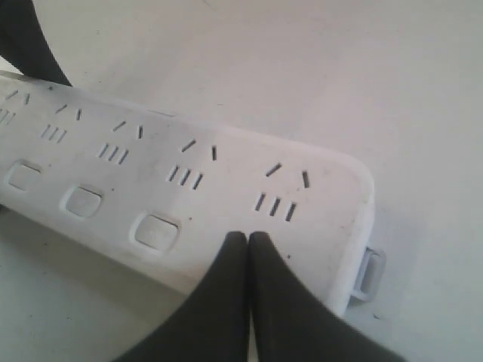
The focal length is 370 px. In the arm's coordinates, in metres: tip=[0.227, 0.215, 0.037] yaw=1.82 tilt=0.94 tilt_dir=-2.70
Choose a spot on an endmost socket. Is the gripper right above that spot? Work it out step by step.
Endmost socket: pixel (283, 197)
Where the gripper would land: (257, 290)
Error right in the image ≈ 0.016 m
Error up in the image ≈ 0.022 m
Image right, in the arm's axes = (cos(yaw), sin(yaw)) = (cos(1.82), sin(1.82)) = (-0.247, 0.969)
Image up, in the arm's axes = (-sin(yaw), cos(yaw)) = (-0.969, -0.247)
Move = error right · image right + error up · image up = 0.016 · (-0.247, 0.969) + 0.022 · (-0.969, -0.247) = (-0.025, 0.010) m
New position = tip + move = (0.227, 0.215) + (-0.025, 0.010) = (0.202, 0.225) m
Length of the move = √((-0.025)² + 0.010²) = 0.027 m
Lined up (within 0.02 m)? 0.027 ≥ 0.02, so no
